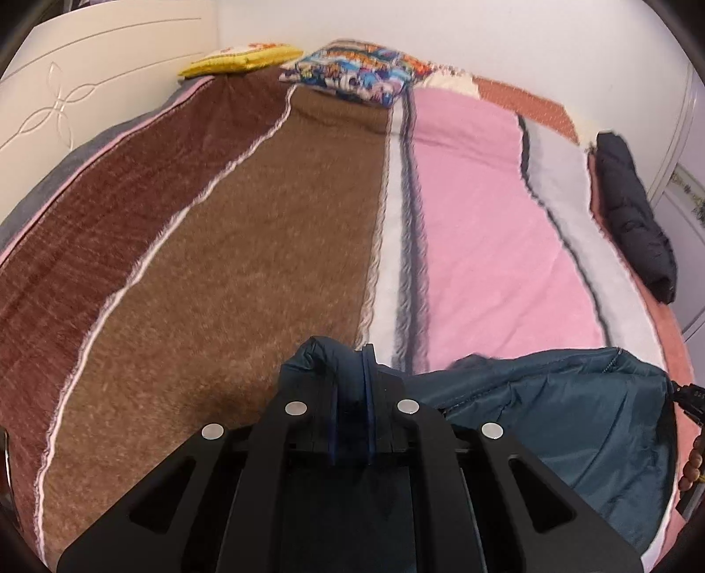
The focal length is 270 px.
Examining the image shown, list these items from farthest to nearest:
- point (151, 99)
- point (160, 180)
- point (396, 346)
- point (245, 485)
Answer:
1. point (151, 99)
2. point (160, 180)
3. point (396, 346)
4. point (245, 485)

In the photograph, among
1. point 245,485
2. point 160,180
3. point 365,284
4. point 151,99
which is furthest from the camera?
point 151,99

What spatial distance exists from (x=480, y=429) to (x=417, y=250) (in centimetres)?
30.1

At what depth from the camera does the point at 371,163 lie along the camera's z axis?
496 mm

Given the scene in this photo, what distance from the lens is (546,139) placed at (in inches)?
24.77

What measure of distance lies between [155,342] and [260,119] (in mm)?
634

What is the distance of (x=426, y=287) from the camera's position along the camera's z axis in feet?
1.008

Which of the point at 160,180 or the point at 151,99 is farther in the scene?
the point at 151,99

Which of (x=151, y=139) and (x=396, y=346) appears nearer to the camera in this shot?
(x=396, y=346)

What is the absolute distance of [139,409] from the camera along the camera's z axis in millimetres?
174

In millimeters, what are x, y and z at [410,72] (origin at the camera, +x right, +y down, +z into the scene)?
(187, -673, 637)

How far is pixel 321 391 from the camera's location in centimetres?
8.3

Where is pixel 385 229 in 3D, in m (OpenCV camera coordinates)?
(0.048, -0.080, 0.365)

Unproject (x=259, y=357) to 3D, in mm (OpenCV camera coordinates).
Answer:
(-81, 62, 230)

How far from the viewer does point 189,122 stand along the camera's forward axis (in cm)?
50.4

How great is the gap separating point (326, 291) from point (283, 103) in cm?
64.5

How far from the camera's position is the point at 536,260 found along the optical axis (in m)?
0.384

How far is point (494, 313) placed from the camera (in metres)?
0.295

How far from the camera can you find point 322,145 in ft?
1.741

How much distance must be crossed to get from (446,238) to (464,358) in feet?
0.625

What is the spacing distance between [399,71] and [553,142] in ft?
1.837

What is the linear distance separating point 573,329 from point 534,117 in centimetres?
83.5

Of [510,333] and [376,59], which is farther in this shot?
[376,59]
